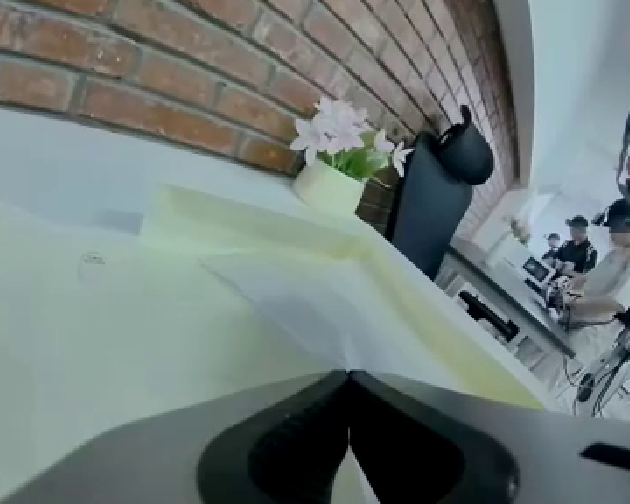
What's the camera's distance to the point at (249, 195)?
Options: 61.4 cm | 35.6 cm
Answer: 35.6 cm
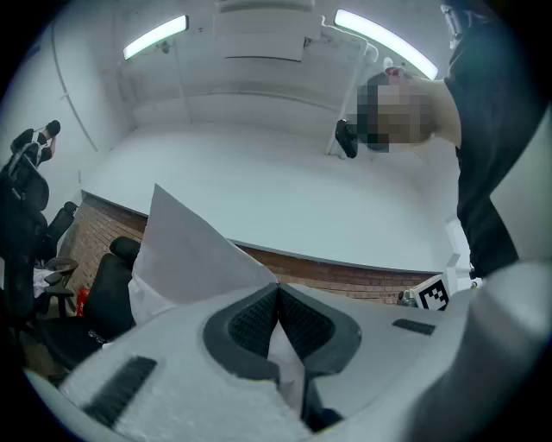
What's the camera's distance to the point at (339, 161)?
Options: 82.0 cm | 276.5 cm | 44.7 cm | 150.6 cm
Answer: 150.6 cm
